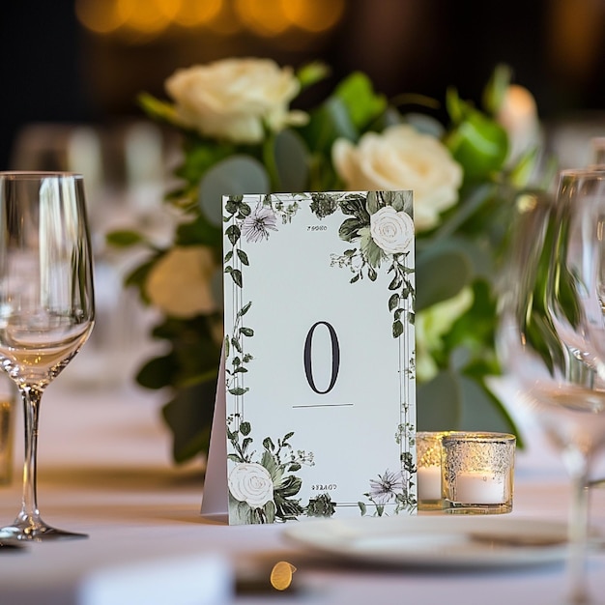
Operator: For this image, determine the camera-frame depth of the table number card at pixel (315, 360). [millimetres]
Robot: 1080 mm
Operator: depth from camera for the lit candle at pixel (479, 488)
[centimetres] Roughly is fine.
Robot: 109 cm
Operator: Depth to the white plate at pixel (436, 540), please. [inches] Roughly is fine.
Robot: 38 in
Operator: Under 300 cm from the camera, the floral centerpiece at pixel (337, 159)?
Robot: yes
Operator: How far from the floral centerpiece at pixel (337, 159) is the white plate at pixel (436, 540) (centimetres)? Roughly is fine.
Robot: 38 cm
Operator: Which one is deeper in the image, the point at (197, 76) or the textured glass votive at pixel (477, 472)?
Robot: the point at (197, 76)
